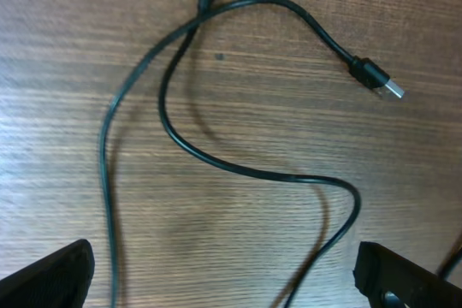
Looking at this frame, how far are the fingertips from the plug @ (365, 71) in cm? Round it. Tell me briefly. approx 12 cm
